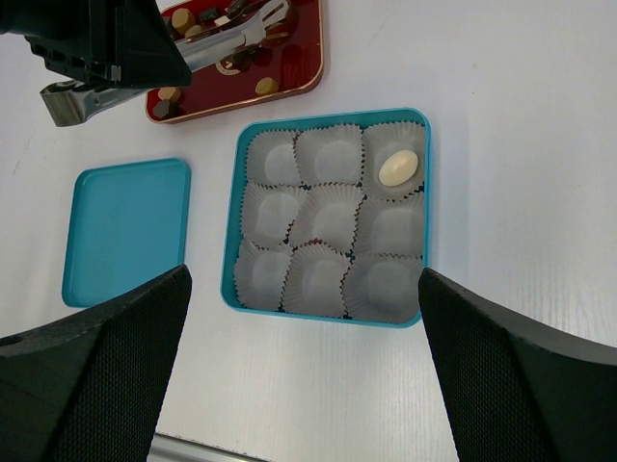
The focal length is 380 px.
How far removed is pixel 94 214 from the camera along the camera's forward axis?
50.2 cm

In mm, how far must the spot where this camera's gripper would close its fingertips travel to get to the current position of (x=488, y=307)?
70

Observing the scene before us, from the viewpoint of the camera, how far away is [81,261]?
1.625 ft

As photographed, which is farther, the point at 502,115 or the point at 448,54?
the point at 448,54

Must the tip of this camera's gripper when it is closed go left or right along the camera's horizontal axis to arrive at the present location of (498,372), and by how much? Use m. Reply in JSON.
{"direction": "right", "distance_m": 0.047}

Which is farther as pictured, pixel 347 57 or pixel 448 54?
pixel 347 57

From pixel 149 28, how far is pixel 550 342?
0.29m

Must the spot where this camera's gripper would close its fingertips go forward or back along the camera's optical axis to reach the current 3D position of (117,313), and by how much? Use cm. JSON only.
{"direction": "back", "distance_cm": 5.4}

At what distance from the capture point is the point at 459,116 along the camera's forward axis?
0.35 meters

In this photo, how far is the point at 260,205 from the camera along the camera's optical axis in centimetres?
39.1

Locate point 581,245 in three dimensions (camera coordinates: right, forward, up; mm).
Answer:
(220, 303, -12)

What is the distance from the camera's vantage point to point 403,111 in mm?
324

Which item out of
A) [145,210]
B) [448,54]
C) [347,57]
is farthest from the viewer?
[145,210]

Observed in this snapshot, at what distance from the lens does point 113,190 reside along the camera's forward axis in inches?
19.58

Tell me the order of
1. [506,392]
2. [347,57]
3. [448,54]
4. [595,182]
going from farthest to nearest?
1. [347,57]
2. [448,54]
3. [595,182]
4. [506,392]

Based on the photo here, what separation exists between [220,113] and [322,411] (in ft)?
1.15

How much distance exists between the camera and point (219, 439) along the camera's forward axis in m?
0.39

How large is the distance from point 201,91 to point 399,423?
0.43m

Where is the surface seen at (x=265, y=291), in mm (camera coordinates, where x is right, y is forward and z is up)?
(-44, 374, -60)

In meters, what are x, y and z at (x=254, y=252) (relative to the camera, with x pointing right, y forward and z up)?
(-0.056, 0.377, -0.022)

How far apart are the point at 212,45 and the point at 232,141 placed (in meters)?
0.13

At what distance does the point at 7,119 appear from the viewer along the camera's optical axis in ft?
2.00

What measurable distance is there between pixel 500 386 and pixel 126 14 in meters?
0.27

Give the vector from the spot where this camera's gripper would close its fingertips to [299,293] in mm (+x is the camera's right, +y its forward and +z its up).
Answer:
(-8, 214, -42)

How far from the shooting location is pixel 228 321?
40.4 centimetres

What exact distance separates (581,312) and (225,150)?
383 mm
